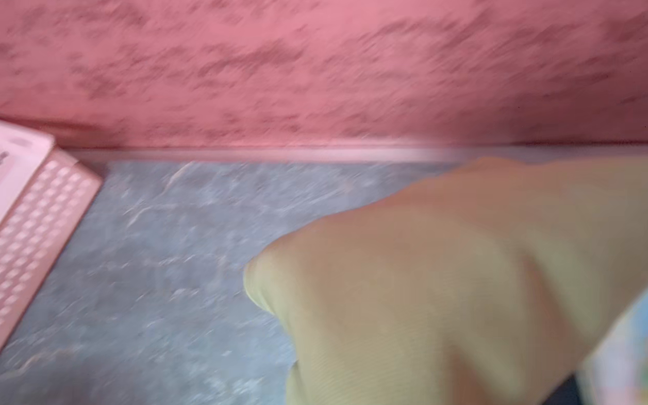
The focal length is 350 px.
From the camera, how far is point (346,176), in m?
Depth: 0.393 m.
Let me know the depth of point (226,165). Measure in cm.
Estimated at 47.3 cm.
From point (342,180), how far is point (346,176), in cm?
They're about 0.6 cm apart.
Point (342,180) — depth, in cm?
Estimated at 39.4 cm.
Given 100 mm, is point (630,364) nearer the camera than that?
no
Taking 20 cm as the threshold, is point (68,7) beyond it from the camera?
yes
